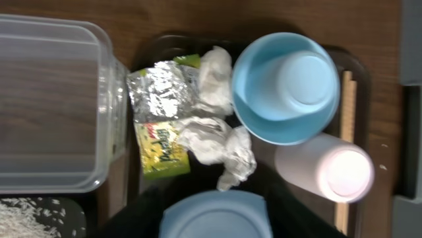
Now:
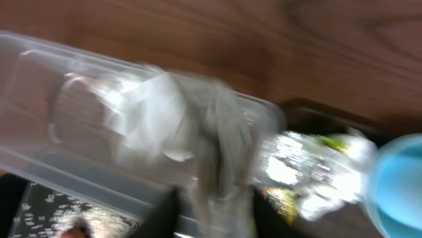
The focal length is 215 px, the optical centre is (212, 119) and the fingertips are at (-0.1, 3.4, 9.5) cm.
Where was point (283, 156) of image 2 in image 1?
[162, 90]
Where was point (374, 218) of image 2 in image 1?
[245, 118]
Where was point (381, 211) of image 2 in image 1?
[252, 111]
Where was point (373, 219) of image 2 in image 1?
[243, 120]
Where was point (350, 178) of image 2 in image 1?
[219, 91]
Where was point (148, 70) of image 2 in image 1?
out of view
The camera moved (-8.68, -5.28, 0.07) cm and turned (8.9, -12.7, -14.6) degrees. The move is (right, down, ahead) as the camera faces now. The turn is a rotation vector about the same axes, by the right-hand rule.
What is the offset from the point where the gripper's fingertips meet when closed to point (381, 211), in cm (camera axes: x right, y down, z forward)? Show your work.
Same point in image 1: (252, 111)
Lens distortion: small
With the camera's turn undone = (252, 111) rotated by (-8.9, 12.7, 14.6) degrees = (301, 163)
Shift in x = 301 - 381 = -80 px
Pixels from centre = 301 - 212 = 89 px
Depth = (focal length * move right - pixels from centre * move ahead) / shift = (215 * (-8.68) - 89 * 0.07) / (-80) = (-1866.2 - 6.23) / (-80) = -1872.43 / (-80) = 23.4 cm
Right of the camera: about 18.6 cm
Down from the camera: about 10.2 cm
From the fingertips = (right, down, depth) - fingertips = (18.6, 10.2, 23.4) - (-0.1, 3.4, 9.5) = (18.7, 6.8, 13.9) cm
If I closed now, would that point be between the fingertips? no
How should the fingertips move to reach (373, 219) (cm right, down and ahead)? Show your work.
Same point in image 1: (243, 120)
Lens distortion: small
With the camera's turn undone = (243, 120) rotated by (-8.9, 12.7, 14.6) degrees = (289, 169)
Shift in x = 289 - 373 = -84 px
Pixels from centre = 289 - 212 = 77 px
Depth = (focal length * move right - pixels from centre * move ahead) / shift = (215 * (-8.68) - 77 * 0.07) / (-84) = (-1866.2 - 5.39) / (-84) = -1871.59 / (-84) = 22.3 cm
Right of the camera: about 16.9 cm
Down from the camera: about 10.6 cm
From the fingertips = (right, down, depth) - fingertips = (16.9, 10.6, 22.3) - (-0.1, 3.4, 9.5) = (17.0, 7.2, 12.8) cm
If I closed now, would that point be between the fingertips? no
